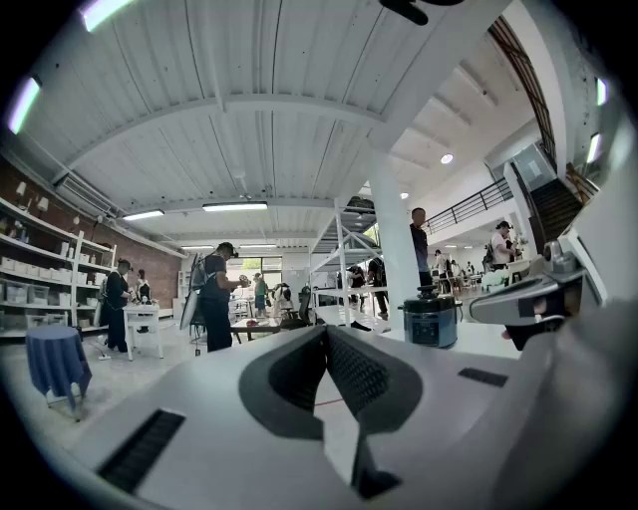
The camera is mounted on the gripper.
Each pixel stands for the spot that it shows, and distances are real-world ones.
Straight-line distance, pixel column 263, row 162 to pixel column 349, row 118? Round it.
136 centimeters.
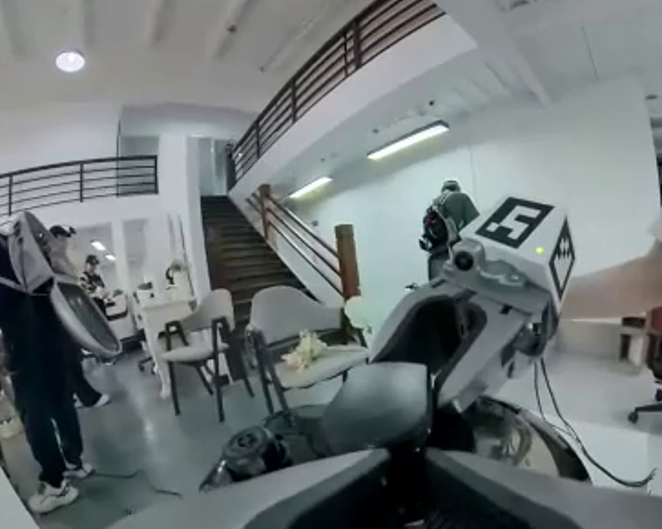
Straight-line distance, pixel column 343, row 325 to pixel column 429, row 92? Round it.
232 centimeters.
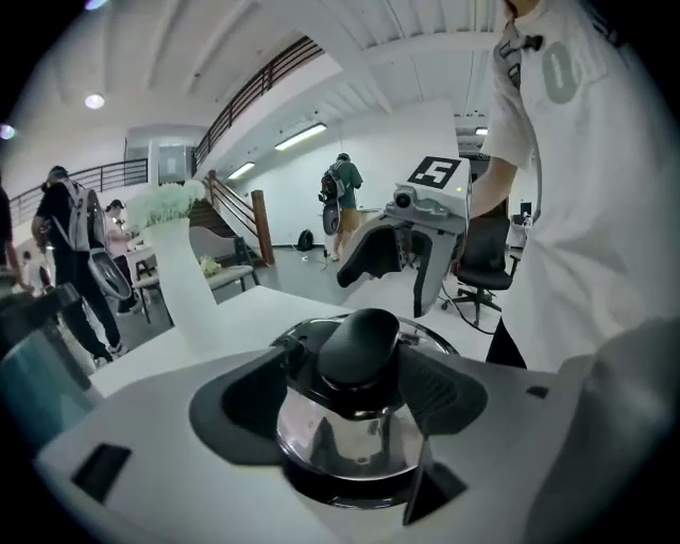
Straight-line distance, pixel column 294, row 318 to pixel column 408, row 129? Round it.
309 centimeters.
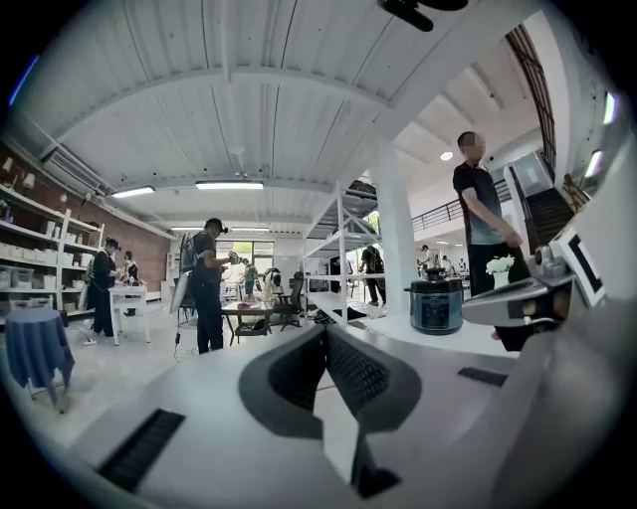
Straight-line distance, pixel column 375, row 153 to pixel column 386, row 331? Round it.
180 centimeters.
